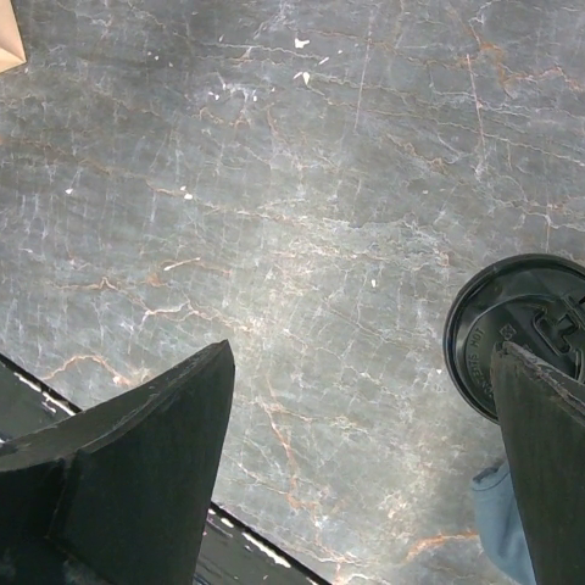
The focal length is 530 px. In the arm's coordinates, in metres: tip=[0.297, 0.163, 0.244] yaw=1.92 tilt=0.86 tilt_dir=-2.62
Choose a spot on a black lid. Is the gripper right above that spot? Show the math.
Black lid: pixel (535, 304)
Spot straight below the gripper: (431, 302)
Gap right in the image ≈ 0.059 m
Gap up in the image ≈ 0.007 m
Image right, in the arm's axes = (cos(yaw), sin(yaw)) = (cos(1.92), sin(1.92)) = (-0.342, 0.940)
Image up, in the arm's axes = (-sin(yaw), cos(yaw)) = (-0.940, -0.342)
Move = gap right · image right + gap up · image up = 0.059 · (-0.342, 0.940) + 0.007 · (-0.940, -0.342) = (-0.027, 0.053) m
Target = tip + move = (0.297, 0.163) + (-0.027, 0.053) = (0.270, 0.216) m
Length of the move = √((-0.027)² + 0.053²) = 0.059 m
Lined up (within 0.02 m)? 0.059 ≥ 0.02, so no
